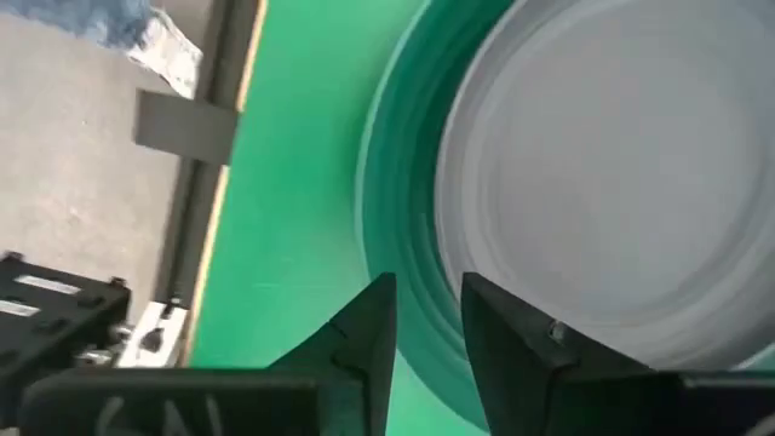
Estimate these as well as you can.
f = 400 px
How much should the hand move up or down, in its own frame, to line up with the translucent cyan plate at (607, 182)? Use m.

Moving 0.010m up aligns it.

Find the distance between the translucent cyan plate at (607, 182) and the camera. Use m.

Roughly 0.174m from the viewpoint.

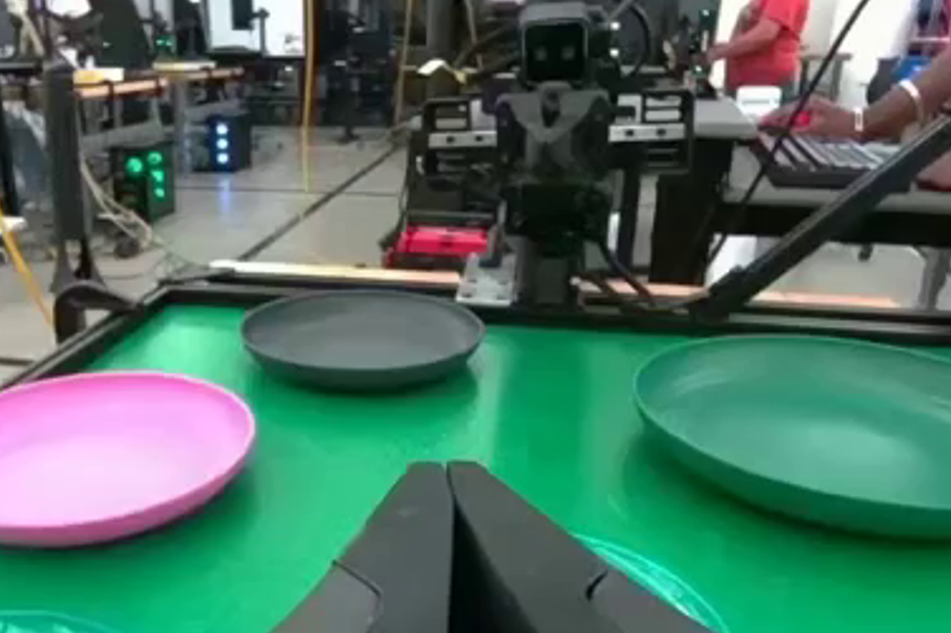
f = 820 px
Find the distance between the opaque pink plate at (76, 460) and the camera. Use m.

Roughly 0.504m from the viewpoint.

